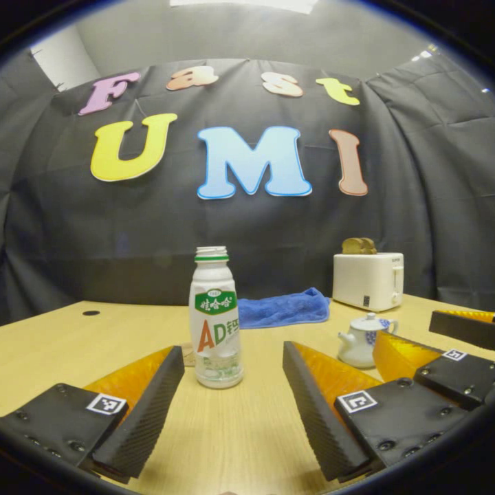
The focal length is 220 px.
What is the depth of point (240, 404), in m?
0.21
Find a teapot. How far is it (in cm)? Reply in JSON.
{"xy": [357, 341], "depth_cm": 24.9}
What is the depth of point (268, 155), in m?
0.67
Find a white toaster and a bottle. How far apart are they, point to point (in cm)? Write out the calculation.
White toaster: at (369, 273), depth ≈ 49.3 cm
Bottle: at (214, 310), depth ≈ 23.1 cm
Gap across the image ≈ 37.3 cm
Depth gap = 49.3 - 23.1 = 26.2 cm
Distance = sqrt(gap across the image^2 + depth gap^2) = sqrt(37.3^2 + 26.2^2) = 45.6 cm
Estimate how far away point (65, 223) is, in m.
0.66
